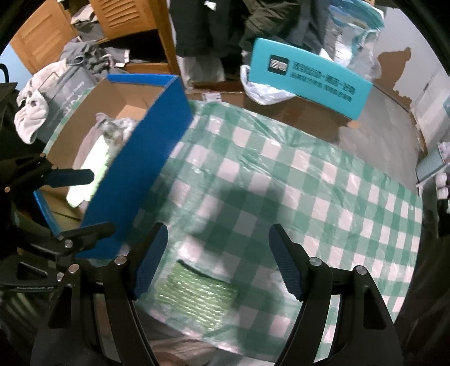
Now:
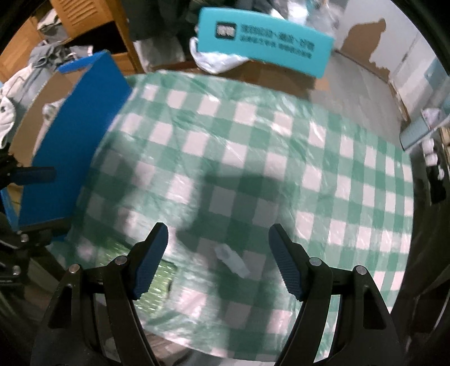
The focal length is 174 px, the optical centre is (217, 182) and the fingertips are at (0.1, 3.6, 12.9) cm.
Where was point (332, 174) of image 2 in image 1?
[360, 218]
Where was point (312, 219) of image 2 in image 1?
[342, 253]
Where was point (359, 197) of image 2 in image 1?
[377, 236]
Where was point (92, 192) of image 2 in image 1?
[156, 218]
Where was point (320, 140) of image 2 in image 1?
[355, 188]
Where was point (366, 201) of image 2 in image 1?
[382, 240]
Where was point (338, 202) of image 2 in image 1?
[362, 240]
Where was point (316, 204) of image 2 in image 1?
[346, 241]
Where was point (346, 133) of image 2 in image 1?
[375, 182]
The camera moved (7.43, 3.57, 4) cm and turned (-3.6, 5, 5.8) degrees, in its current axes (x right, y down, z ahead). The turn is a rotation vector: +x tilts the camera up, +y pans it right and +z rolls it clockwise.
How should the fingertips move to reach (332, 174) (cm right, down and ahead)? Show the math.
Same point in image 1: (360, 218)
Lens distortion: too large to triangulate
Estimated depth ≈ 22.2 cm
Right of the camera ≈ 17.4 cm
Down from the camera ≈ -1.1 cm
Offset = (right, down, depth) − fingertips = (17.4, -1.1, 22.2) − (0.1, 3.6, 12.9) = (17.3, -4.7, 9.3) cm
If I closed now, would that point be between the fingertips? no
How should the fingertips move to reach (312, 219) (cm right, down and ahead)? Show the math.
Same point in image 1: (342, 253)
Lens distortion: too large to triangulate
Estimated depth ≈ 21.1 cm
Right of the camera ≈ 13.1 cm
Down from the camera ≈ 5.2 cm
Offset = (right, down, depth) − fingertips = (13.1, 5.2, 21.1) − (0.1, 3.6, 12.9) = (13.0, 1.6, 8.2) cm
If I closed now, would that point be between the fingertips? no
